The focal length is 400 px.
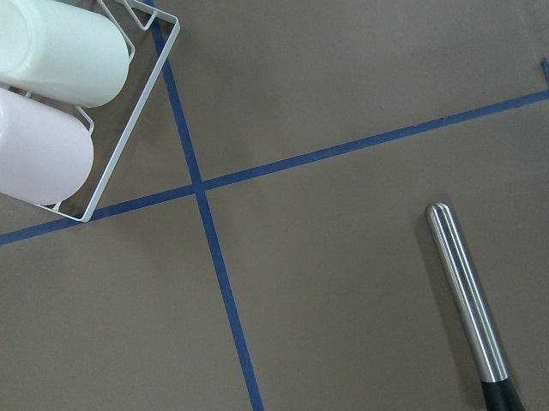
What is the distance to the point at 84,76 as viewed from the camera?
28.4cm

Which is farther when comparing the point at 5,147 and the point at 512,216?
the point at 512,216

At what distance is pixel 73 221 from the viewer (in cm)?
38.7

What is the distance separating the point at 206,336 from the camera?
0.380 meters

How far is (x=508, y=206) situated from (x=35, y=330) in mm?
483

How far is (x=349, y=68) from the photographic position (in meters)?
0.427

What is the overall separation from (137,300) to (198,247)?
76 millimetres

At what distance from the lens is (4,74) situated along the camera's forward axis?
24.8cm

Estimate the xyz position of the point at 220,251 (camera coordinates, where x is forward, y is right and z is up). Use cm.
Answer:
(39.2, -5.3, -4.3)

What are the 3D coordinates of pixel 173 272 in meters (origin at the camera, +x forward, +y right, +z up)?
(0.386, -0.098, -0.063)

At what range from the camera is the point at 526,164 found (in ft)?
1.389

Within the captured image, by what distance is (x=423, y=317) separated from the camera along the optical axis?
395 mm

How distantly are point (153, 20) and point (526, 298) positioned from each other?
0.480 meters

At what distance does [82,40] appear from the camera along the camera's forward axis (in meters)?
0.274

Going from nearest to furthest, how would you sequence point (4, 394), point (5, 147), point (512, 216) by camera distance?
point (5, 147) < point (4, 394) < point (512, 216)

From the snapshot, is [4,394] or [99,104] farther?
[4,394]

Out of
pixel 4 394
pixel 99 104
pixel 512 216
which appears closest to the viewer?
pixel 99 104

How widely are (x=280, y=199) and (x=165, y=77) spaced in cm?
17.4

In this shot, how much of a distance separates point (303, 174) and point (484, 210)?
192mm

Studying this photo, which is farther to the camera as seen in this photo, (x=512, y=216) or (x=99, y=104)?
(x=512, y=216)

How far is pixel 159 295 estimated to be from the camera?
0.382m

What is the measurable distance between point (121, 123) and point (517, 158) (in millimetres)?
415

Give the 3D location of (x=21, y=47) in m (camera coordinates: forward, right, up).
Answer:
(0.244, -0.156, 0.099)
